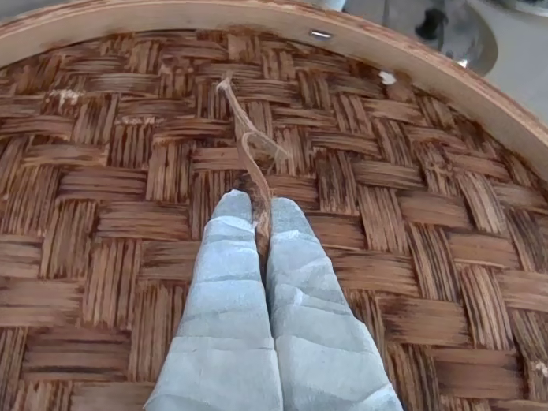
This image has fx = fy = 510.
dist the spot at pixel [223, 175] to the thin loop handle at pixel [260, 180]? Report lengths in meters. 0.012 m
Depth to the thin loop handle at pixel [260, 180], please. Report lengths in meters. 0.162 m
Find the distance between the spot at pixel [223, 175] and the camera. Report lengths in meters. 0.162 m
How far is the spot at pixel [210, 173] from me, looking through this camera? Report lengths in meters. 0.163 m
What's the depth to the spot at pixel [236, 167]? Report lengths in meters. 0.166 m
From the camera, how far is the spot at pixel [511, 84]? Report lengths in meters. 0.838 m
